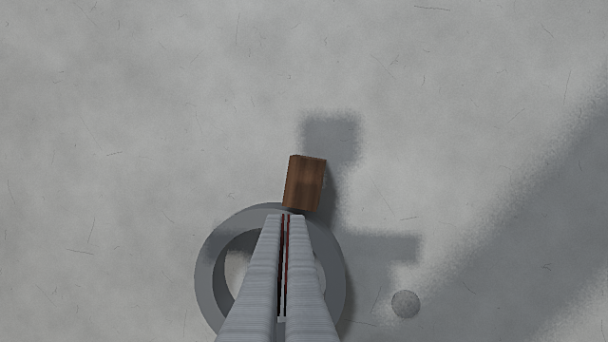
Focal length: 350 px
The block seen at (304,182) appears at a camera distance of 0.21 m.
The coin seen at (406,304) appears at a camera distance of 0.24 m.
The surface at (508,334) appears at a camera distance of 0.23 m.
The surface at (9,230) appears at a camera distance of 0.27 m.
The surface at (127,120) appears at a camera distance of 0.25 m.
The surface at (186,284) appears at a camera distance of 0.26 m.
